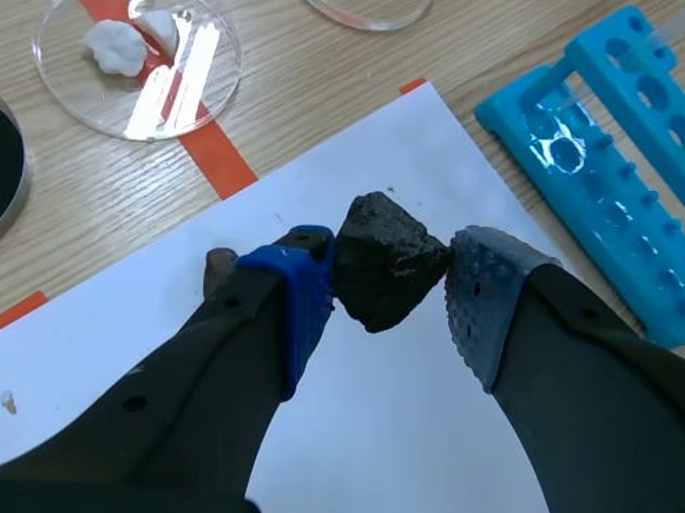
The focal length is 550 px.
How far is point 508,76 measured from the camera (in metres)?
0.322

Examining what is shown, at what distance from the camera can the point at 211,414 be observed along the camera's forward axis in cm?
8.8

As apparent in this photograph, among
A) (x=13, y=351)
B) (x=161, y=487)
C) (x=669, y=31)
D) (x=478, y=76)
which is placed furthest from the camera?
(x=478, y=76)

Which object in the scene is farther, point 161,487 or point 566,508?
point 566,508

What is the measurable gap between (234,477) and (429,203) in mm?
199

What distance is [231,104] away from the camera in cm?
26.0

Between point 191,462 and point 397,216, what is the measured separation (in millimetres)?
77

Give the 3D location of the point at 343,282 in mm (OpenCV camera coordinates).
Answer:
(0, 7, 136)

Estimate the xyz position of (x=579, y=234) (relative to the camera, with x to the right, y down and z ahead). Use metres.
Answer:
(0.127, -0.012, 0.293)

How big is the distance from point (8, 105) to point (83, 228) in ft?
0.212

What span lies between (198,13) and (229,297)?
0.707 ft

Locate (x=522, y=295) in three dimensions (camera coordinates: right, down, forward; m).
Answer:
(0.036, 0.008, 0.111)

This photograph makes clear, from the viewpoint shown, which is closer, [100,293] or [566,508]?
[566,508]

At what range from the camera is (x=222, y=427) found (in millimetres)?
93

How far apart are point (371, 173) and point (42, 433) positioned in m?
0.180

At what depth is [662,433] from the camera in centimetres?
7.8

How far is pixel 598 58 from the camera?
238mm

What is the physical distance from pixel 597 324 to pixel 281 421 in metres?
0.155

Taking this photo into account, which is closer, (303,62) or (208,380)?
(208,380)

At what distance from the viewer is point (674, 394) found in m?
0.078

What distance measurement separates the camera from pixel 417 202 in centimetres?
27.5

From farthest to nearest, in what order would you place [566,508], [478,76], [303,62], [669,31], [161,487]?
[478,76], [303,62], [669,31], [566,508], [161,487]

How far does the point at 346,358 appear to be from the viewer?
0.240 meters
